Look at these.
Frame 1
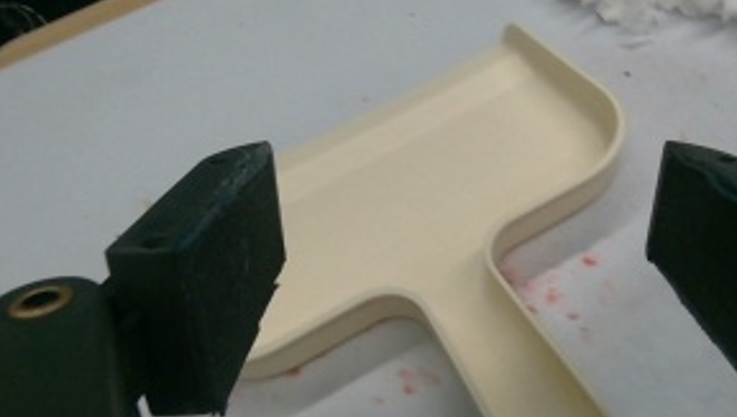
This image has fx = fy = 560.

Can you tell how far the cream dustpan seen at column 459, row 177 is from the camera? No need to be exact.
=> Maybe 21 centimeters.
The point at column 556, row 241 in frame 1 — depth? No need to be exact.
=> 18 centimeters, roughly.
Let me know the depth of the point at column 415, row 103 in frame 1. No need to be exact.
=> 25 centimeters, roughly.
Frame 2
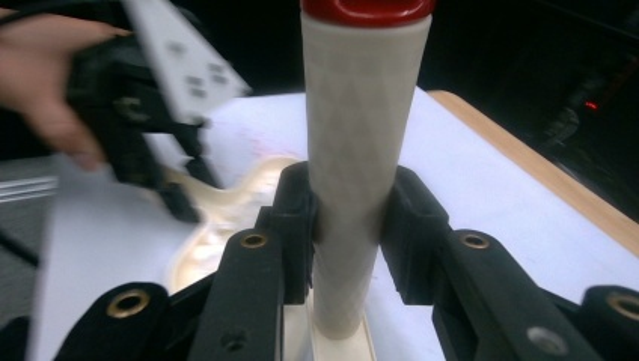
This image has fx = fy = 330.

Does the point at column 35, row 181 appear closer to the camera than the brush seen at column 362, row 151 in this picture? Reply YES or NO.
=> NO
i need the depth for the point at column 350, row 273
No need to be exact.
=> About 10 centimeters.
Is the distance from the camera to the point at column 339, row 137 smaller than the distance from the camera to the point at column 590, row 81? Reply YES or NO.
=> YES
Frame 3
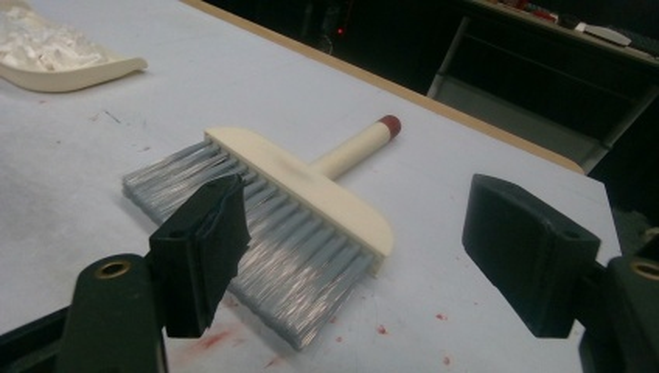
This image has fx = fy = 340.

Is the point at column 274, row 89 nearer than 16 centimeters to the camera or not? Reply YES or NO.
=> NO
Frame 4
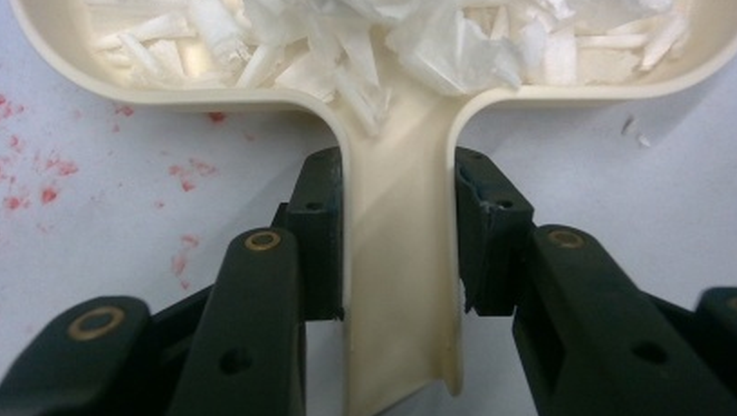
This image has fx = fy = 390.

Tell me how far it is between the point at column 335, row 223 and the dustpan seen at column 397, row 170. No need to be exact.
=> Somewhere around 3 centimeters.
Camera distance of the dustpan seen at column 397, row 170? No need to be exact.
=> That's 10 centimeters.
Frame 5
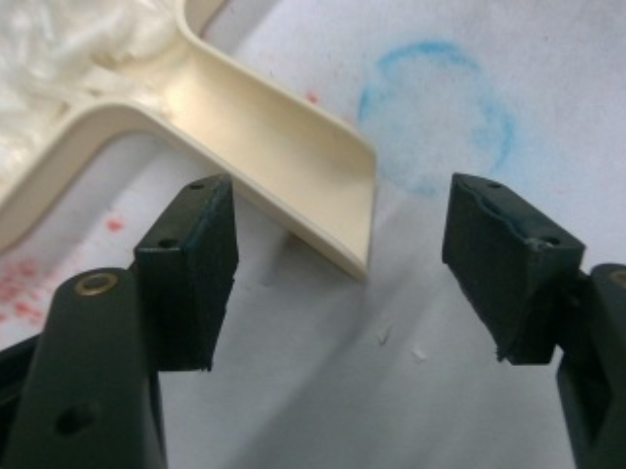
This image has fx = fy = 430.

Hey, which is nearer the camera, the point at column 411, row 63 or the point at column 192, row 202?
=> Looks like the point at column 192, row 202.
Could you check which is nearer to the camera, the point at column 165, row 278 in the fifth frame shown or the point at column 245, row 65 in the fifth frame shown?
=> the point at column 165, row 278 in the fifth frame shown
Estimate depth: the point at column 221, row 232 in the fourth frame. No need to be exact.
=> Somewhere near 11 centimeters.
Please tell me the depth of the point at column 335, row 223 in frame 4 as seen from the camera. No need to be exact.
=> 7 centimeters from the camera.
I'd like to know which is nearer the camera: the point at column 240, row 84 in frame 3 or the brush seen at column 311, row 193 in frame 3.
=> The brush seen at column 311, row 193 in frame 3 is nearer the lens.
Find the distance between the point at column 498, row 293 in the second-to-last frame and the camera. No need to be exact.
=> Around 7 centimeters.
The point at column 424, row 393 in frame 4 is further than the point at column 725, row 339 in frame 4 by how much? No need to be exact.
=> It's 6 centimeters deeper.
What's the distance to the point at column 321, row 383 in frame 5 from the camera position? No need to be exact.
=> The camera is 11 centimeters from the point at column 321, row 383 in frame 5.
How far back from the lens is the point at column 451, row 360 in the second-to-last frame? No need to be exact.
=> About 9 centimeters.
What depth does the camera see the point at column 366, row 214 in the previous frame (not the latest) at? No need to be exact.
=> Roughly 10 centimeters from the viewpoint.
